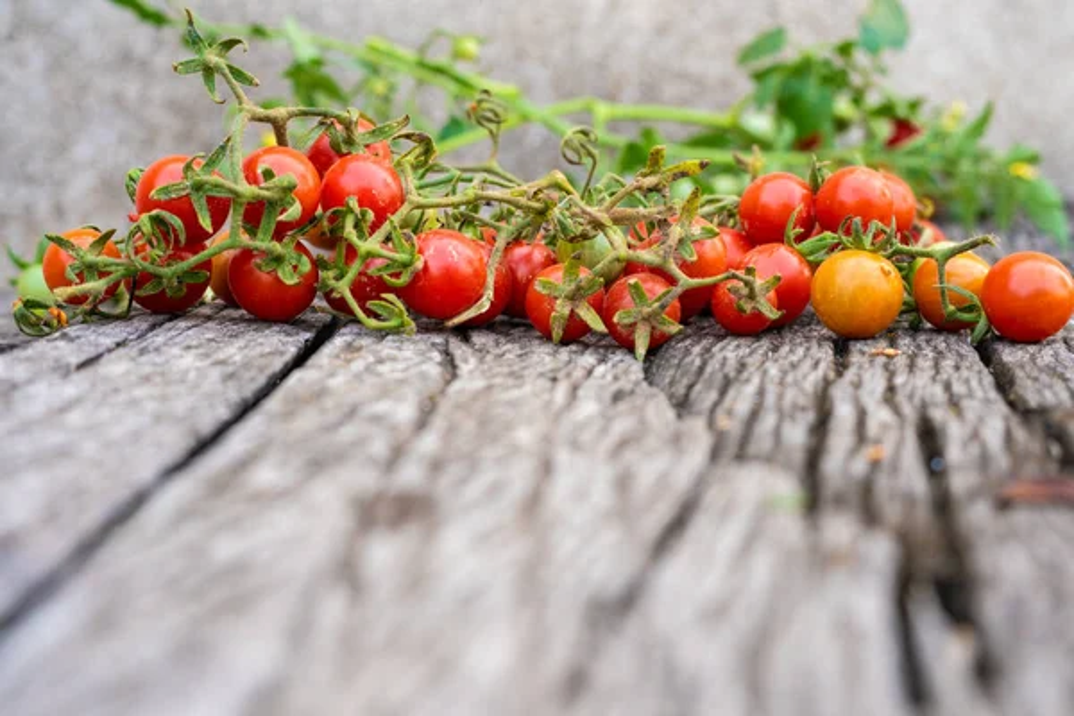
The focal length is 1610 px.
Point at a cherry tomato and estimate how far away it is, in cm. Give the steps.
Pixel: (691, 269)
Edge pixels: (638, 247), (718, 274)
Size in the image = √((718 − 638)² + (274 − 247)²) = 84 px
Real size ≈ 2.4 cm
Depth = focal length × real size ÷ size in the image = 1610 × 2.4 ÷ 84 = 46.0 cm
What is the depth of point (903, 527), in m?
0.31
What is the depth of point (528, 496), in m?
0.31
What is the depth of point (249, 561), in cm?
29.1
